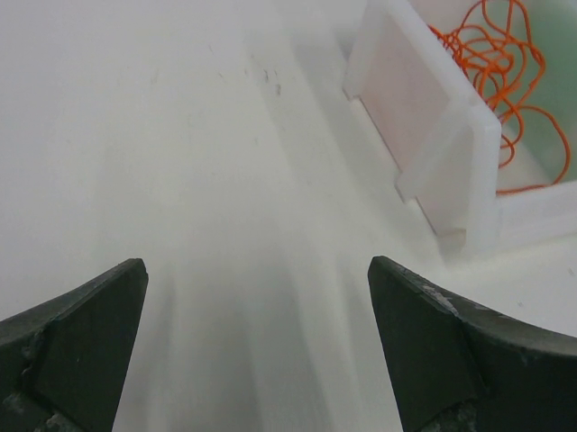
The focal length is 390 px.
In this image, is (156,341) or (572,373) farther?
(156,341)

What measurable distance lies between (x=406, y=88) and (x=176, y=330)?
182 mm

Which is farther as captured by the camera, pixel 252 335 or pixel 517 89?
pixel 517 89

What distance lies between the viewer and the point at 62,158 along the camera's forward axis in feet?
0.76

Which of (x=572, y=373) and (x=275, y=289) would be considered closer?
(x=572, y=373)

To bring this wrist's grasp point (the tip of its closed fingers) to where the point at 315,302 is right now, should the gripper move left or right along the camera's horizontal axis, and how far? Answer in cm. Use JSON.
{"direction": "right", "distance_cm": 2.6}

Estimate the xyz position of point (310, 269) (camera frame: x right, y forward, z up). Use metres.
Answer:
(0.012, 0.214, -0.029)

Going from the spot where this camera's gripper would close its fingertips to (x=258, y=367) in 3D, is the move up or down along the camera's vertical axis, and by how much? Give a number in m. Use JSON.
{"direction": "down", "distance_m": 0.053}

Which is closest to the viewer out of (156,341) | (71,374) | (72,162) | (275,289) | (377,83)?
(71,374)

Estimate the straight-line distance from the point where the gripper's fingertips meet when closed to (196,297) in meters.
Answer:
0.06

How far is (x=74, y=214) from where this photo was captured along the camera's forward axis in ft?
0.69

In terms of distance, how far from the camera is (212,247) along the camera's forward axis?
213mm

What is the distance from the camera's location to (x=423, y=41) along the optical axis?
205 millimetres

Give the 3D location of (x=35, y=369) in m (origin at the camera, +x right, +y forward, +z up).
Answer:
(-0.050, 0.072, -0.030)

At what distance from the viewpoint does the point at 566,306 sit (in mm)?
223

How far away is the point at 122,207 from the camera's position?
0.22 meters

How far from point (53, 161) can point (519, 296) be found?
0.28m

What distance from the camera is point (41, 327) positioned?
0.260ft

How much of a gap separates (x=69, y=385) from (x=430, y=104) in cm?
19.8

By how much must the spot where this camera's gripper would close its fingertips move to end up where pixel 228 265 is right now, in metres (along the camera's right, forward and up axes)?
(-0.021, 0.060, -0.008)

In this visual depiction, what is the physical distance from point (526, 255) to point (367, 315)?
108 mm

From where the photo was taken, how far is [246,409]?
0.570 feet

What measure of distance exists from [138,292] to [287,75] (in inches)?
8.47

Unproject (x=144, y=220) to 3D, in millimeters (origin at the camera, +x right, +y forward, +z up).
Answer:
(-82, 216, -2)

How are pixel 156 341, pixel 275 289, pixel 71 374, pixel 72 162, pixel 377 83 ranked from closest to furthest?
pixel 71 374
pixel 156 341
pixel 275 289
pixel 72 162
pixel 377 83

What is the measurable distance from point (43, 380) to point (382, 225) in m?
0.19

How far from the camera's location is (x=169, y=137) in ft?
0.82
